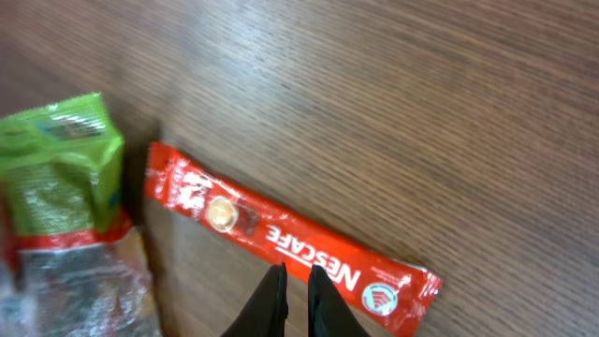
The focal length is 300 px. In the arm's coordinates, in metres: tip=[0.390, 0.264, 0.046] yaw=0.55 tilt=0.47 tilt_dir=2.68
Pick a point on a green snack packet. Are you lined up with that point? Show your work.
Green snack packet: at (61, 139)
Going straight down, the gripper lands at: (323, 240)
Offset right in the image ≈ -0.139 m
Offset up in the image ≈ 0.047 m
Image right, in the arm's axes = (cos(yaw), sin(yaw)) = (cos(0.55), sin(0.55)) = (0.853, 0.523)
Image up, in the arm's axes = (-sin(yaw), cos(yaw)) = (-0.523, 0.853)
Move = offset right · image right + offset up · image up = -0.139 · (0.853, 0.523) + 0.047 · (-0.523, 0.853) = (-0.143, -0.033) m
Target = tip + move = (0.390, 0.264) + (-0.143, -0.033) = (0.247, 0.231) m
Distance to move = √((-0.143)² + (-0.033)²) = 0.147 m
Lined up (within 0.02 m)? 0.147 ≥ 0.02, so no
